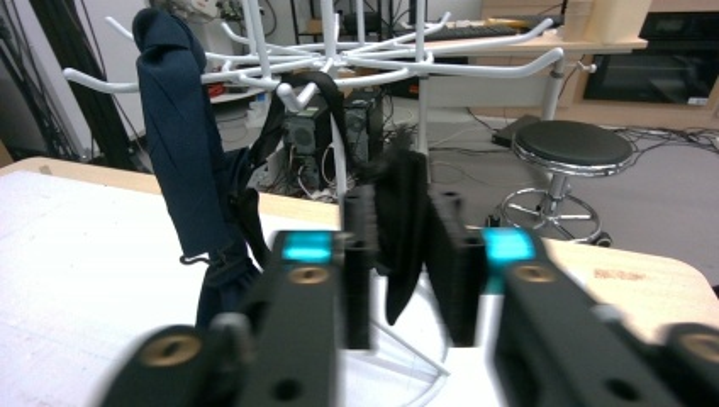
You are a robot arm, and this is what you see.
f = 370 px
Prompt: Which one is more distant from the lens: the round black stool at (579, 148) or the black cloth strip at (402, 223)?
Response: the round black stool

